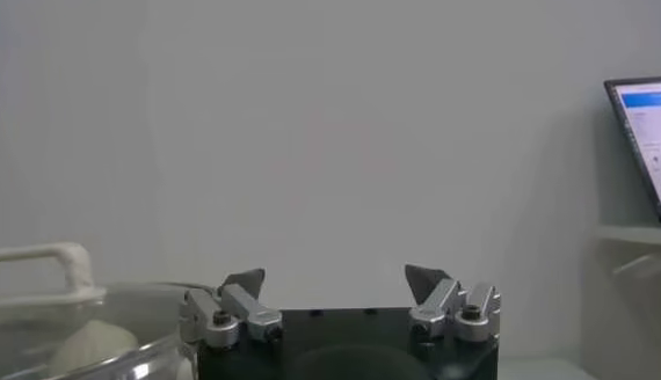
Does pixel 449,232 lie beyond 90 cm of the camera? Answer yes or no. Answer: No
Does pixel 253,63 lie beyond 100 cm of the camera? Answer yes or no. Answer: No
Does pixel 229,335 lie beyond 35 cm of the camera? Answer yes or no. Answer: No
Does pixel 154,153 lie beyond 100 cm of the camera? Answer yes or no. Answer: No
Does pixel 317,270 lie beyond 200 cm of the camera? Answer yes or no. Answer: No
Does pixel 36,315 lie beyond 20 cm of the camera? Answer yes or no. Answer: Yes
